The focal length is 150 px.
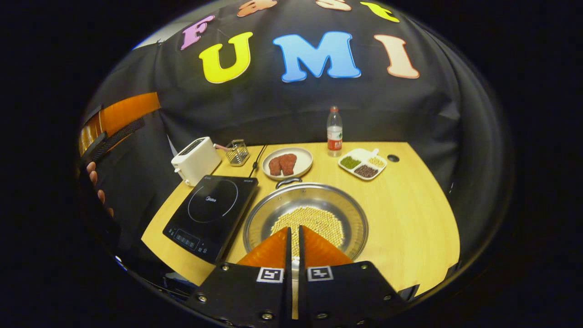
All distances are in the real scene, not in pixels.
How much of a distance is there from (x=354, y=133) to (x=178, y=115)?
1.009 metres

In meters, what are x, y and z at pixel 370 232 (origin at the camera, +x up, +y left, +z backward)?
(-0.188, -0.200, -0.305)

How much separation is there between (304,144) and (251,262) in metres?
0.699

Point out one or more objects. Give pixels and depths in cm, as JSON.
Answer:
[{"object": "bottle", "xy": [334, 129], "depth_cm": 52.4}, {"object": "pot", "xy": [306, 217], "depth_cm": 36.7}, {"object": "plate", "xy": [288, 162], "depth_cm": 58.3}, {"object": "divided dish", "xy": [363, 164], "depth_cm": 50.8}, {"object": "tabletop", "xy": [410, 218], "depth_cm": 28.8}, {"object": "cooktop", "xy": [212, 214], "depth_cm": 35.5}]

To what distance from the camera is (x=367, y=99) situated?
521 millimetres

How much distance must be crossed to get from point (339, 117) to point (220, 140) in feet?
2.112

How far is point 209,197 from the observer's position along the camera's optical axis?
413 millimetres

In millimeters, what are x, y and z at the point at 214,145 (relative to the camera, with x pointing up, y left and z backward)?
(111, 337, -566)

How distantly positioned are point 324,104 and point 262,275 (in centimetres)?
67.5

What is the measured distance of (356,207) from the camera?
0.307 meters

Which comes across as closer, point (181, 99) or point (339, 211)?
point (339, 211)

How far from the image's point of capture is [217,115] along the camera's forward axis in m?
0.657

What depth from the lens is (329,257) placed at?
8.3cm

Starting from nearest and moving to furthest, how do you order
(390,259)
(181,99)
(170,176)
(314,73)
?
1. (390,259)
2. (314,73)
3. (181,99)
4. (170,176)

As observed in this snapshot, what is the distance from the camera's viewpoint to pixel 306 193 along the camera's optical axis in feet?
1.281

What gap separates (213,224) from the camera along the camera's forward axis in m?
0.326

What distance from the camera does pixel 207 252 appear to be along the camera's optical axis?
252 mm

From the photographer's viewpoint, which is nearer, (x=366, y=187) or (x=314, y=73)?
(x=366, y=187)
